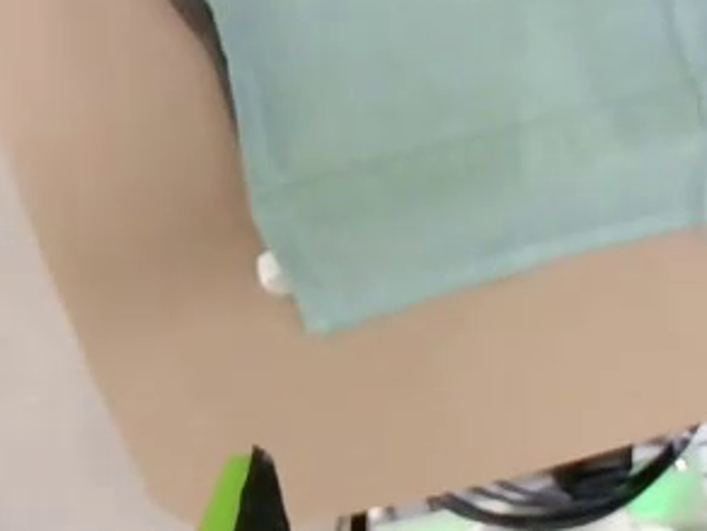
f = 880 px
What's the depth to the spot at <664, 175>, in millimeters? -> 368
please estimate depth for the spot at <437, 270>
I need it in millimeters. -> 399
Let me know the depth of the spot at <466, 280>. I need it in millimeters. -> 400
Estimate, in the real 3D scene, the distance from the spot at <466, 280> to the spot at <664, 175>. I need it in millimeters. -> 101
Give me the direct distance from the spot at <579, 69> to the spot at <437, 270>. I need it in millimeters. -> 111
What's the camera depth reading for the spot at <170, 124>, in millimeters? -> 377
Estimate the distance from the camera to the spot at <93, 321>. I need it in millimeters. -> 415
what is distance of the spot at <579, 69> to the camera
I need it in millimeters. -> 355
